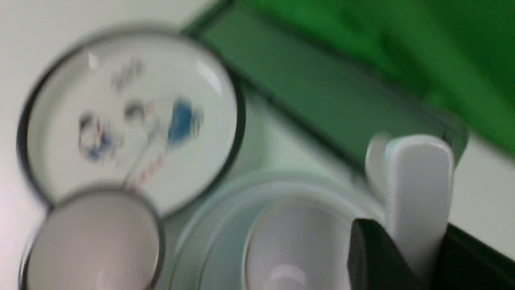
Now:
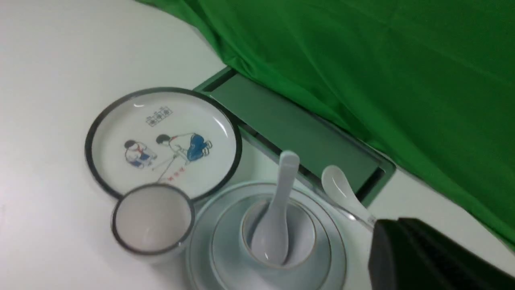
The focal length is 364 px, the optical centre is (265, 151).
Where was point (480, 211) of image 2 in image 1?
out of view
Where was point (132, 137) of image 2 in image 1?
[90, 110]
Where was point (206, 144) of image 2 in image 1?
[194, 117]
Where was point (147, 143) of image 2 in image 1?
[110, 119]
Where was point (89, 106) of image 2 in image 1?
[37, 75]
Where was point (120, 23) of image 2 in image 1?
out of view
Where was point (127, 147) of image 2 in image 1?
[82, 127]
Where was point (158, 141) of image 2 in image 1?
[127, 115]
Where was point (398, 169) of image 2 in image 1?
[472, 136]
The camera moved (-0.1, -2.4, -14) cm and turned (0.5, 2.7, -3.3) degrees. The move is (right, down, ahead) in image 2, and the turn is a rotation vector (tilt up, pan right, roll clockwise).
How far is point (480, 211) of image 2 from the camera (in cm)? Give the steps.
Same point in image 1: out of view, so can't triangulate
Depth by eye ~ 48.0 cm
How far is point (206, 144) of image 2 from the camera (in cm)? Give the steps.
Same point in image 1: (194, 117)
Lens distortion: small
With the camera's turn undone = (194, 117) rotated by (-0.5, -2.7, 3.3) degrees = (178, 115)
Shift in y = 115 - 144 = -29 px
Pixels from centre = 115 - 151 = -36 px
Depth = (focal length * move down - pixels from centre * move ahead) / shift = (364 * (-2.4) - (-36) * (-14)) / (-29) = (-873.6 - 504) / (-29) = -1377.6 / (-29) = 47.5 cm
